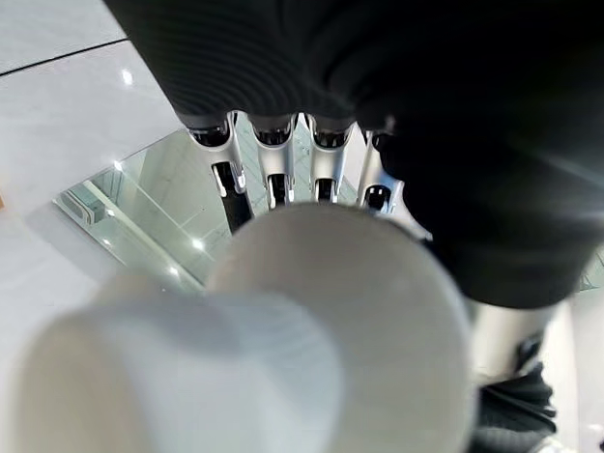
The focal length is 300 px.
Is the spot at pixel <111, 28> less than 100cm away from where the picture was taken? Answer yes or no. yes
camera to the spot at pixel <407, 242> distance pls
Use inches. 3.0
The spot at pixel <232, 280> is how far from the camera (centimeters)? 8.3
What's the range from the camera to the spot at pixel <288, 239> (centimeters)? 7.4
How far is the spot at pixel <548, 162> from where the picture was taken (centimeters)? 5.0
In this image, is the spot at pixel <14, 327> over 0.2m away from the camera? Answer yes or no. yes
